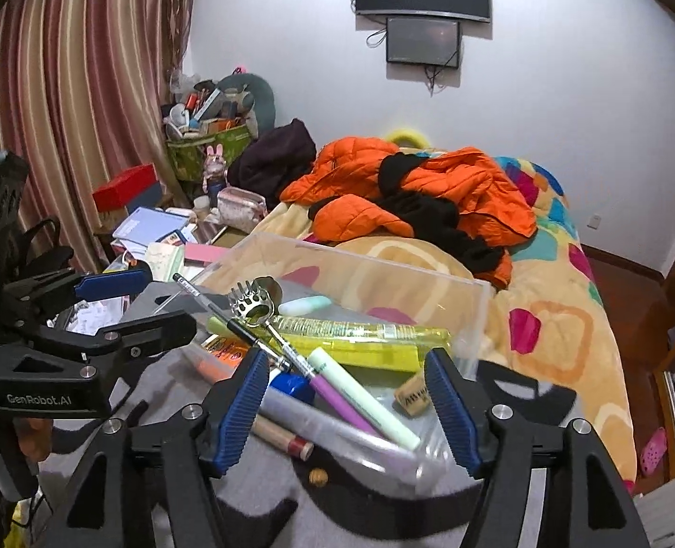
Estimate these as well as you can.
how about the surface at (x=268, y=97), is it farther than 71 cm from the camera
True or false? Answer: True.
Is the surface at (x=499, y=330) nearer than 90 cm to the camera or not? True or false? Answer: True.
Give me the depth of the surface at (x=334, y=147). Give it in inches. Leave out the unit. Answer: 32.3
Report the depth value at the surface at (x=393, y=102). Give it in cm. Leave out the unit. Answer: 146.7
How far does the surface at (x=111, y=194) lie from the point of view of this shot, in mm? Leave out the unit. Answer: 833
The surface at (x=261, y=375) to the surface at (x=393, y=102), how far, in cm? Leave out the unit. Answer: 174.3
